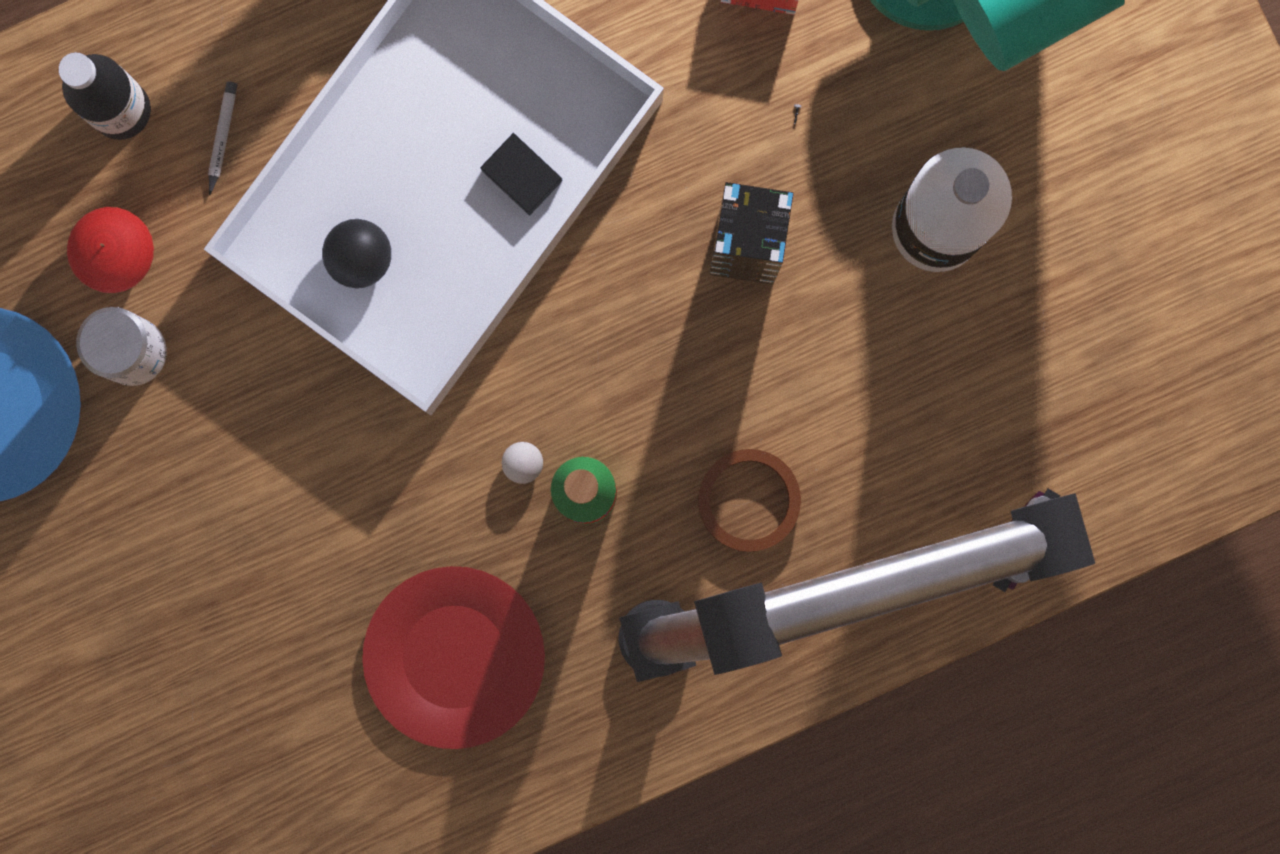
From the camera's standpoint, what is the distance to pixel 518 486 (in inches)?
115.01

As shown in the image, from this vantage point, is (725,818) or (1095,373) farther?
(725,818)

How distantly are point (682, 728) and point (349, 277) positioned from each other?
0.537 metres

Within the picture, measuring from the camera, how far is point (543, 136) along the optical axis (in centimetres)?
293.5

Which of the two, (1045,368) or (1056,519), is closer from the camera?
(1056,519)

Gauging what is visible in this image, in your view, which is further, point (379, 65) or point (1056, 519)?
point (379, 65)

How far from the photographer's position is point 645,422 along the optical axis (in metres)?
2.924

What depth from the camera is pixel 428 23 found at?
2.941 meters

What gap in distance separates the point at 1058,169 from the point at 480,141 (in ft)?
1.842

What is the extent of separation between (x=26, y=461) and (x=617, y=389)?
0.573 meters

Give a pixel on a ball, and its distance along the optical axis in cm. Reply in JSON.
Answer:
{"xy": [356, 253], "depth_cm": 286.3}

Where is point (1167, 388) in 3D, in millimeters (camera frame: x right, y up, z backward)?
(510, 37, -2925)

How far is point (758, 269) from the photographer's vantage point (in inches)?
110.74

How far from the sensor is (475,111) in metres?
2.936

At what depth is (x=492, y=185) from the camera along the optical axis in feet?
9.622

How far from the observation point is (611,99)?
9.635 ft

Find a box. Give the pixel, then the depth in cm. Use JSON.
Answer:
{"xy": [521, 174], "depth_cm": 290.7}

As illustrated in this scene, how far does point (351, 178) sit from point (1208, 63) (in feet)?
2.755

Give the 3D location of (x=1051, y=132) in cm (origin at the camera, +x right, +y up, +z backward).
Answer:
(40.0, 28.6, -293.8)
